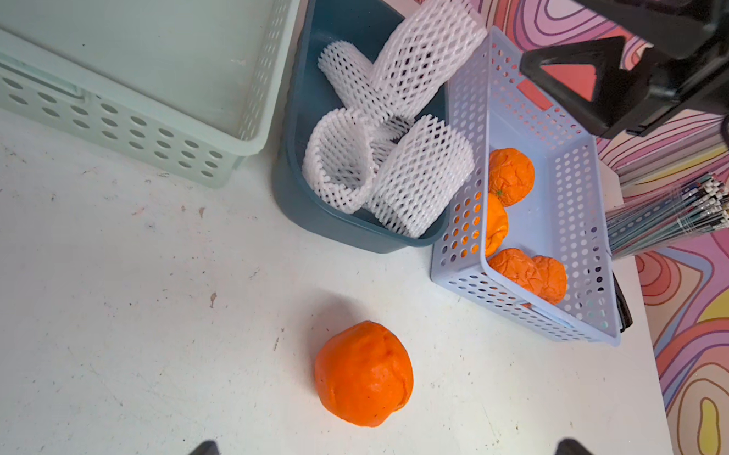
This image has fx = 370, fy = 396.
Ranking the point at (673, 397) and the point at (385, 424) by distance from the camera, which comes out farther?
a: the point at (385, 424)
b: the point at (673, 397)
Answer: b: the point at (673, 397)
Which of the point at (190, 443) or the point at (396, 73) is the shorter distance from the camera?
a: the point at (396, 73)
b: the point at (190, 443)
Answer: b: the point at (190, 443)
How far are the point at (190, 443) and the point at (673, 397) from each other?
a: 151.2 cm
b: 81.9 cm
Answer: b: 81.9 cm
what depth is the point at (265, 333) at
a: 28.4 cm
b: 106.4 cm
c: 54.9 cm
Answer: a: 28.4 cm
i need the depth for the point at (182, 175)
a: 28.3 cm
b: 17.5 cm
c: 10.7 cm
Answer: a: 28.3 cm
